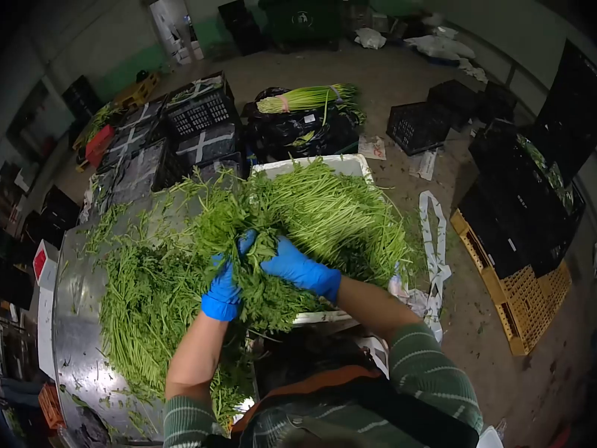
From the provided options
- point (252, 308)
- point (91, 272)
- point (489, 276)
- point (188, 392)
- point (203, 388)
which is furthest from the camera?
point (489, 276)

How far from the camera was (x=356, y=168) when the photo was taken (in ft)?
2.66

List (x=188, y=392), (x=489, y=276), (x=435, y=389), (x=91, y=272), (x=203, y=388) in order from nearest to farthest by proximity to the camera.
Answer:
(x=435, y=389) < (x=188, y=392) < (x=203, y=388) < (x=91, y=272) < (x=489, y=276)

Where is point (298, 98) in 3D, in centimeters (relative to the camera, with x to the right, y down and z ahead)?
(0.2, -75.0, 121.7)

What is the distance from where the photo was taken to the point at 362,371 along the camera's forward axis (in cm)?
24.2

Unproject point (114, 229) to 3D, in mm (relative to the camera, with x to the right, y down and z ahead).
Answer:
(-751, 20, 710)

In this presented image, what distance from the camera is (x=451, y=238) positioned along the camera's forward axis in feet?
4.47

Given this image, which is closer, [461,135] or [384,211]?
[384,211]

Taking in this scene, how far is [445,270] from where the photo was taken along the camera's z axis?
123.1cm

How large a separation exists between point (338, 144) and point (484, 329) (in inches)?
61.64

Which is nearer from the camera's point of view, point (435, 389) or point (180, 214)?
point (435, 389)

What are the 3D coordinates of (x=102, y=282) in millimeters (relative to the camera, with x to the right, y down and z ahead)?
(-749, 218, 611)

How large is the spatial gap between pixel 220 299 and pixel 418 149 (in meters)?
1.95

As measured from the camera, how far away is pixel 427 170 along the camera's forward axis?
1.61 metres

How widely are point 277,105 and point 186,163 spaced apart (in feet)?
2.27

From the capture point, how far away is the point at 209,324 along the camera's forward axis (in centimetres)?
30.4

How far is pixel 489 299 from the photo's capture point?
112.7cm

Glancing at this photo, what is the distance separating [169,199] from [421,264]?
1.43 meters

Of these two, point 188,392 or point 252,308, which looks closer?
point 188,392

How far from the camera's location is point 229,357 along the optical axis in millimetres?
435

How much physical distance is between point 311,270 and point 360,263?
0.29 metres

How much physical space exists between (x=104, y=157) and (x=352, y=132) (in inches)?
68.73

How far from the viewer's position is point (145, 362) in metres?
0.41
